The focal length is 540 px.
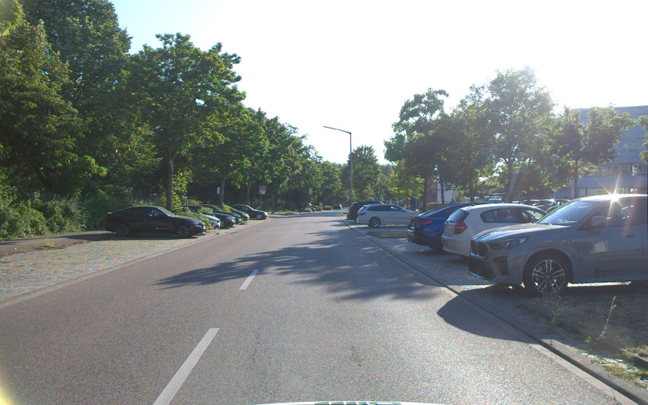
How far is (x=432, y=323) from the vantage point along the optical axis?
7.16 m

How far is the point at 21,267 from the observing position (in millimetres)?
14429

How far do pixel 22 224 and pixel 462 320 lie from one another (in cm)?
2144

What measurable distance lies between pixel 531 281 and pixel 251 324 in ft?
14.8

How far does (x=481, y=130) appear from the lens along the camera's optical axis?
27.9 m

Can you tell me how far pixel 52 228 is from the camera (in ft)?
85.8

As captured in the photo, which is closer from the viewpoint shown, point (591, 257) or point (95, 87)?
point (591, 257)

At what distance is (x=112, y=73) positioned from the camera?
33.2 metres

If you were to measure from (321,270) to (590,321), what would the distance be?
22.1 ft

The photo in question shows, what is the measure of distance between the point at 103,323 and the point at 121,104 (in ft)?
68.2

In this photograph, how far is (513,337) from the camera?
21.1 ft

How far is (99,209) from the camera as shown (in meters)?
31.5

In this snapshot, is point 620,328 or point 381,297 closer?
point 620,328

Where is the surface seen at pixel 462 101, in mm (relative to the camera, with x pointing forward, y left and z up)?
(28876, -7062, 4953)

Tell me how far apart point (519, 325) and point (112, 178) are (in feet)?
111

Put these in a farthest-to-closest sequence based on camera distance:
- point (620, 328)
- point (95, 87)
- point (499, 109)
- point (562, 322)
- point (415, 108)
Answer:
point (95, 87), point (499, 109), point (415, 108), point (562, 322), point (620, 328)

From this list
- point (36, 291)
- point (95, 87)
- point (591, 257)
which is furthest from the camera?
point (95, 87)

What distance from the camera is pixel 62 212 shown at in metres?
27.4

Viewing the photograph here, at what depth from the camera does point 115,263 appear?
603 inches

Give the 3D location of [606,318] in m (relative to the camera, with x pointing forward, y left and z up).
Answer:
(6.83, -3.48, -1.43)

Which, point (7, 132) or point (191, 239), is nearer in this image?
point (191, 239)

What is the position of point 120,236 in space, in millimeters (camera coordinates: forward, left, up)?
(26073, 10001, -1692)

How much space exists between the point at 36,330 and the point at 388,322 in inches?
177
